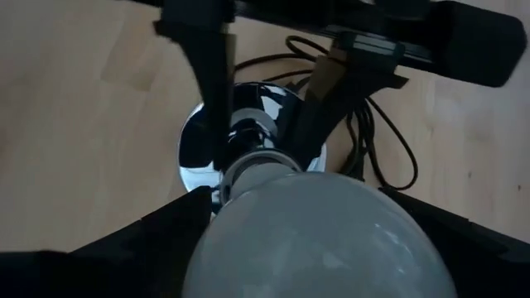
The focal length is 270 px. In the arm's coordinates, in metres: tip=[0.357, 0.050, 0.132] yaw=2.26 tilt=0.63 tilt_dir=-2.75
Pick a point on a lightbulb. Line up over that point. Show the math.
Lightbulb: pixel (319, 236)
Going straight down, the gripper lands at: (292, 195)
Error right in the image ~ -0.010 m, ignoring height (the point only appears right of the landing spot because of the viewpoint)
Error up in the image ~ -0.012 m
Image right, in the arm's axes = (cos(yaw), sin(yaw)) = (cos(2.26), sin(2.26)) = (-0.636, 0.772)
Image up, in the arm's axes = (-sin(yaw), cos(yaw)) = (-0.772, -0.636)
Move = error right * image right + error up * image up = -0.010 * (-0.636, 0.772) + (-0.012) * (-0.772, -0.636) = (0.016, 0.000) m
Goal = tip + move = (0.357, 0.050) + (0.016, 0.000) = (0.373, 0.050) m
Distance to move = sqrt(0.016**2 + 0.000**2) = 0.016 m
Lined up to begin with (within 0.02 m)? 0.016 < 0.02, so yes
